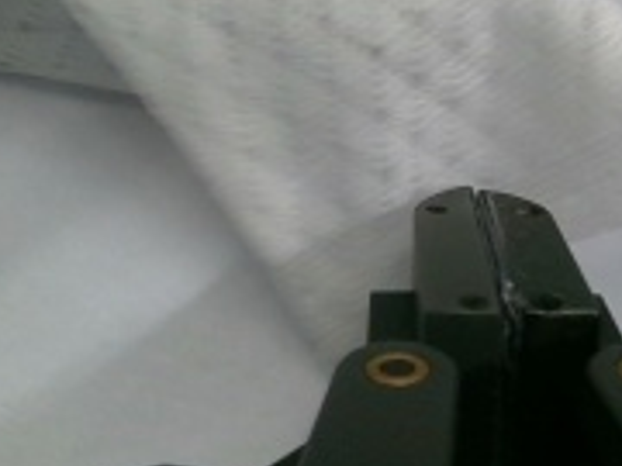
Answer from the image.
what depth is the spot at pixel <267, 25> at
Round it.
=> 11 centimetres.
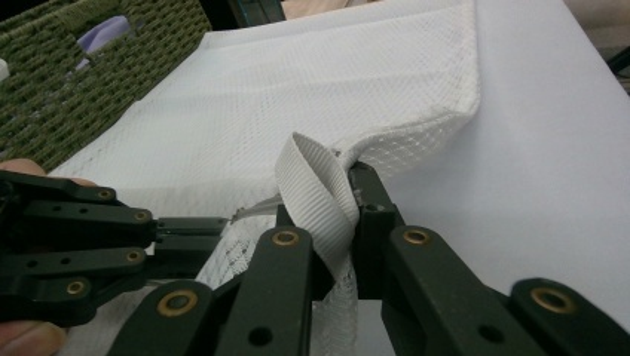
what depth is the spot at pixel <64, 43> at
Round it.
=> 34 centimetres.
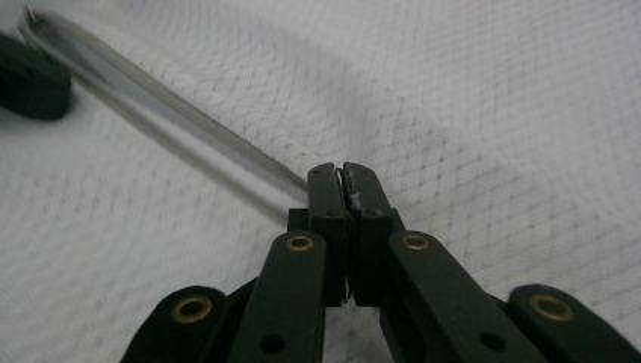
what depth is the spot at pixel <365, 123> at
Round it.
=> 14 centimetres.
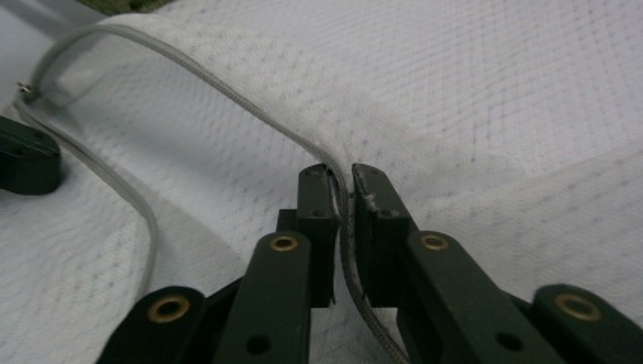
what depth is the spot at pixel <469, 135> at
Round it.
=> 13 centimetres.
